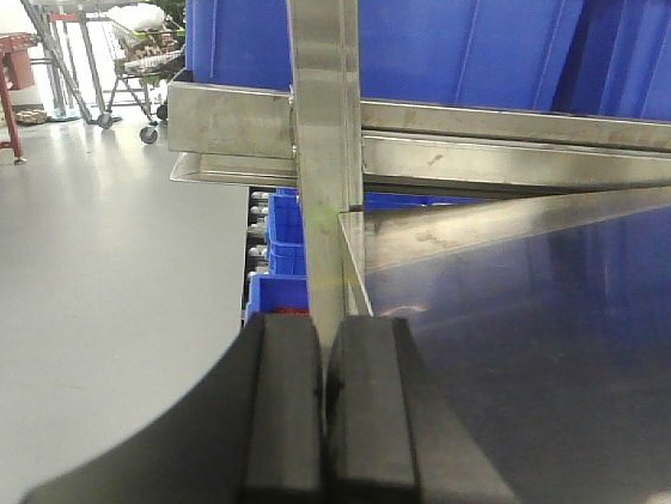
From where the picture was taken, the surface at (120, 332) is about 171.2 cm away.
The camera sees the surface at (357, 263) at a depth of 47.0 cm.
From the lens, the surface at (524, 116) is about 62.0 cm away.
